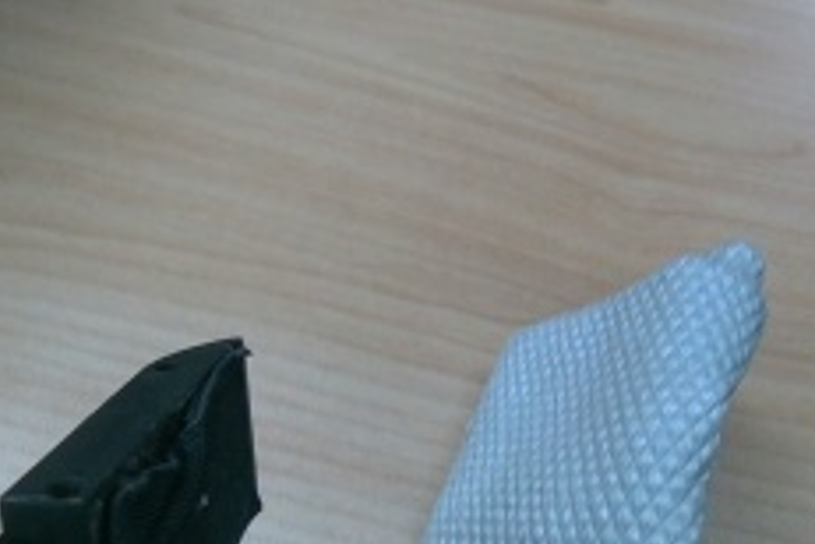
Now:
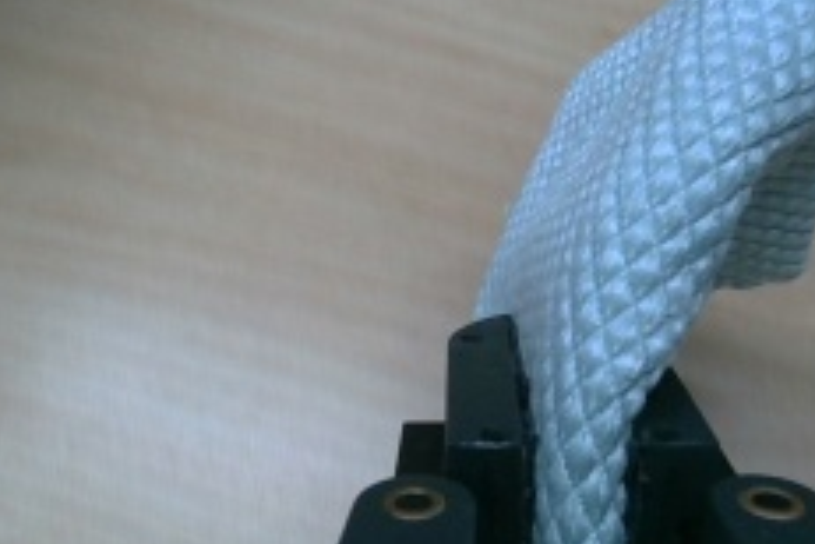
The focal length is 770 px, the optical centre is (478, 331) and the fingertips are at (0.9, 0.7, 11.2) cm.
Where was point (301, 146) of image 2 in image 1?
[252, 165]
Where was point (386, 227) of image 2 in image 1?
[327, 228]
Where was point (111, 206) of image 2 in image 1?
[82, 214]
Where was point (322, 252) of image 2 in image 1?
[272, 248]
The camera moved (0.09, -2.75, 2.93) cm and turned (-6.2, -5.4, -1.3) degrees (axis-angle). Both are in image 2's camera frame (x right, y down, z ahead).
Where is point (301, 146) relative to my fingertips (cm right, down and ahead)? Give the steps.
Match in image 1: (252, 165)
Lens distortion: small
Corrected for the turn = (252, 165) rotated by (6.2, 5.4, 1.3) degrees = (328, 76)
Parallax in y = 76 - 146 = -70 px
Pixels from centre = 76 - 331 = -255 px
Depth = (focal length · move down - pixels from centre · move ahead) / parallax = (770 · (-2.75) - (-255) · 2.93) / (-70) = (-2117.5 - (-747.15)) / (-70) = -1370.35 / (-70) = 19.6 cm
Right of the camera = (x - centre x) · depth / focal length = (301 - 478) · 19.6 / 770 = -4.5 cm
Down from the camera = (y - centre y) · depth / focal length = (146 - 331) · 19.6 / 770 = -4.7 cm
From the fingertips = (right, down, depth) - fingertips = (-4.5, -4.7, 19.6) - (0.9, 0.7, 11.2) = (-5.4, -5.4, 8.4) cm
If I closed now, would that point be between the fingertips? no
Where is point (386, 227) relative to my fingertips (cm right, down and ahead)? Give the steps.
Match in image 1: (327, 228)
Lens distortion: small
Corrected for the turn = (327, 228) rotated by (6.2, 5.4, 1.3) degrees = (402, 141)
Parallax in y = 141 - 227 = -86 px
Pixels from centre = 141 - 331 = -190 px
Depth = (focal length · move down - pixels from centre · move ahead) / parallax = (770 · (-2.75) - (-190) · 2.93) / (-86) = (-2117.5 - (-556.7)) / (-86) = -1560.8 / (-86) = 18.1 cm
Right of the camera = (x - centre x) · depth / focal length = (386 - 478) · 18.1 / 770 = -2.2 cm
Down from the camera = (y - centre y) · depth / focal length = (227 - 331) · 18.1 / 770 = -2.4 cm
From the fingertips = (right, down, depth) - fingertips = (-2.2, -2.4, 18.1) - (0.9, 0.7, 11.2) = (-3.1, -3.1, 6.9) cm
If I closed now, would that point be between the fingertips? no
